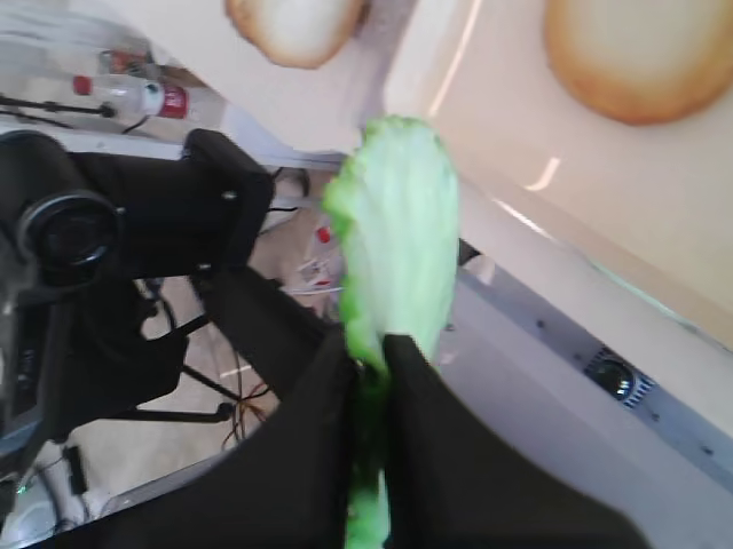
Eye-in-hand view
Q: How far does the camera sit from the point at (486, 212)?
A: 0.331m
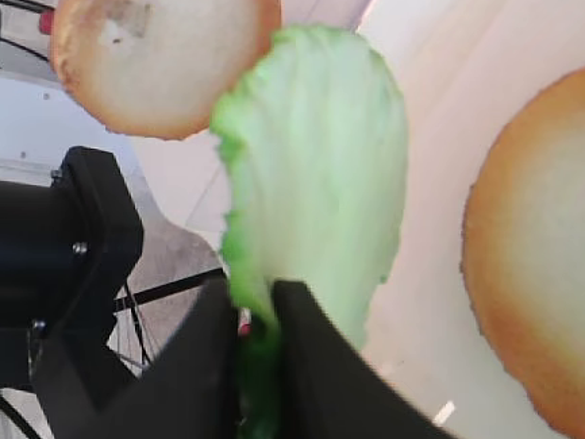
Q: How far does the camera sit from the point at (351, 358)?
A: 0.090m
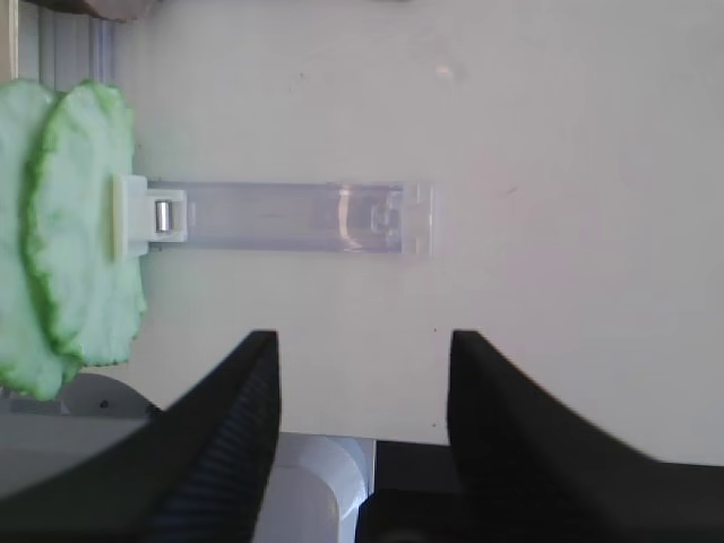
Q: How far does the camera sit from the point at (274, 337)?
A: 0.116m
